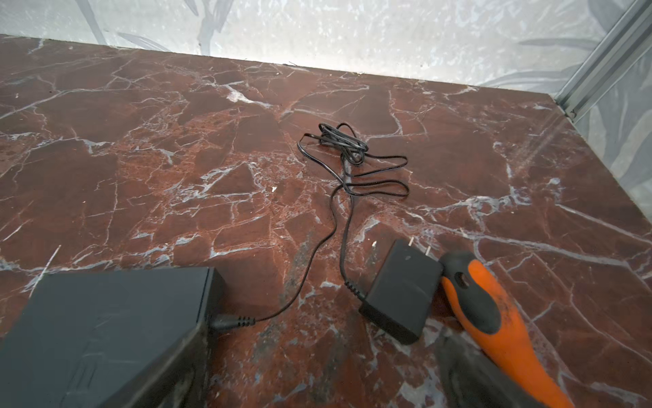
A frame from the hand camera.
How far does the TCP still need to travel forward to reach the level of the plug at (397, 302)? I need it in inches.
1.4 inches along the approach axis.

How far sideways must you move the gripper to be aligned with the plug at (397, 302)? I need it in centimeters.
4.8 centimeters right, roughly.

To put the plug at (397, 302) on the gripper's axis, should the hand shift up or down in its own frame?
The gripper should go down.

